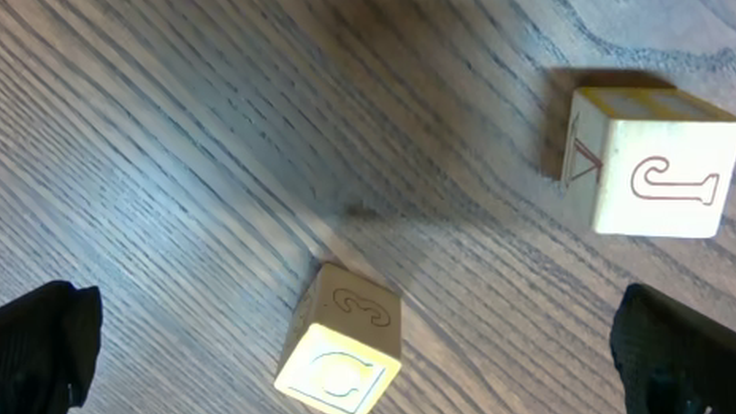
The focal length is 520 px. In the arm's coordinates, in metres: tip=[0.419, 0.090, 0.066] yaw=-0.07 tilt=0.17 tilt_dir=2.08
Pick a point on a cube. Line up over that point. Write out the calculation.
Cube: at (654, 140)
Going straight down, the gripper lands at: (355, 166)
Gap right in the image: about 0.072 m
Gap up in the image: about 0.023 m
Image right, in the arm's axes = (cos(yaw), sin(yaw)) = (cos(-0.07), sin(-0.07)) = (0.998, -0.070)
Image up, in the arm's axes = (-sin(yaw), cos(yaw)) = (0.070, 0.998)
Move = gap right * image right + gap up * image up = 0.072 * (0.998, -0.070) + 0.023 * (0.070, 0.998) = (0.073, 0.018) m
New position = tip + move = (0.419, 0.090) + (0.073, 0.018) = (0.492, 0.108) m
Distance to move = sqrt(0.073^2 + 0.018^2) = 0.075 m
Lined up already (within 0.02 m)? 0.075 >= 0.02, so no
